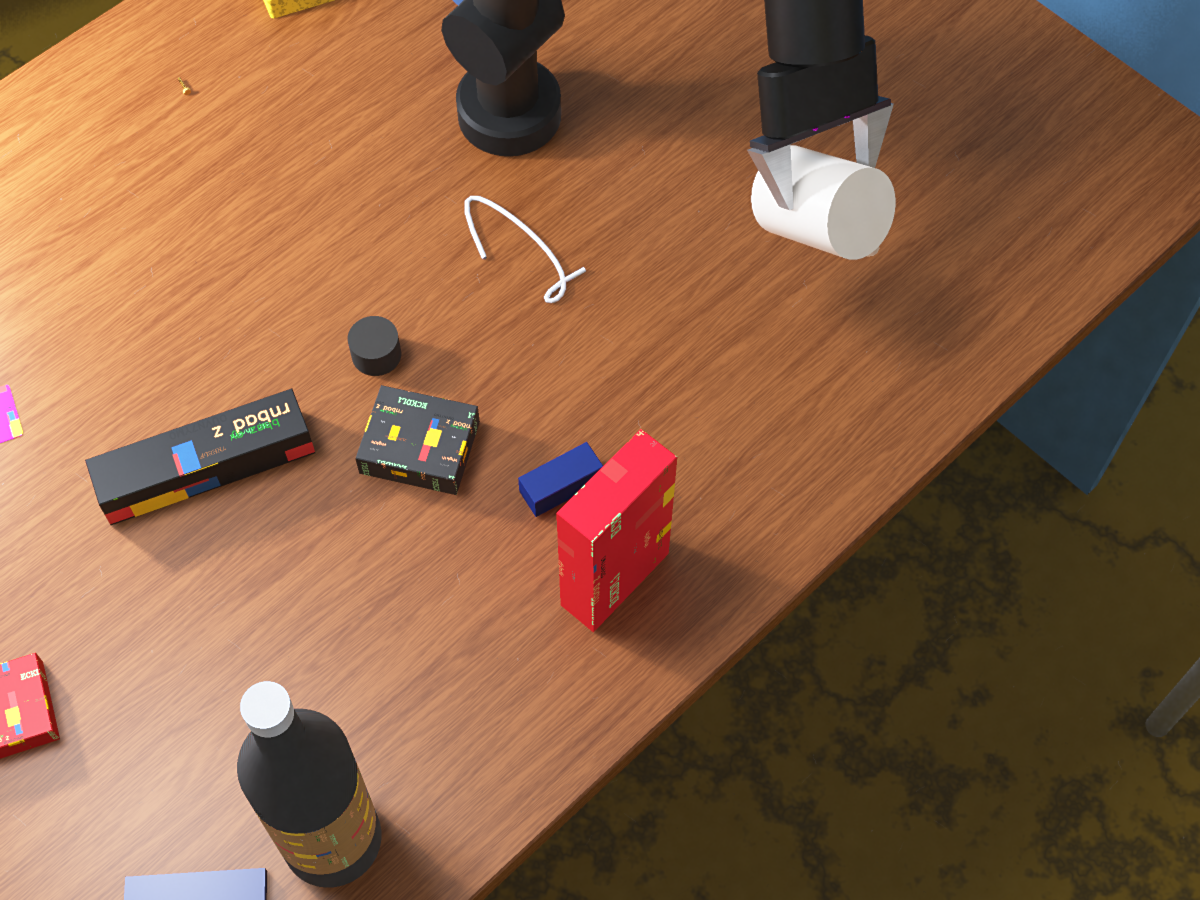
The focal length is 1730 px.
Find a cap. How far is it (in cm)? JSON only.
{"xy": [374, 345], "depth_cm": 148.7}
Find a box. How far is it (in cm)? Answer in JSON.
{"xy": [199, 457], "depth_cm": 142.4}
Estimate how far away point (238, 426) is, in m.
1.438
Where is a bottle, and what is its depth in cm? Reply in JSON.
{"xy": [306, 789], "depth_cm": 112.2}
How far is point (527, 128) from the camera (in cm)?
159.0
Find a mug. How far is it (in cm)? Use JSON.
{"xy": [830, 205], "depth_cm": 133.6}
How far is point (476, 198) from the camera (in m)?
1.591
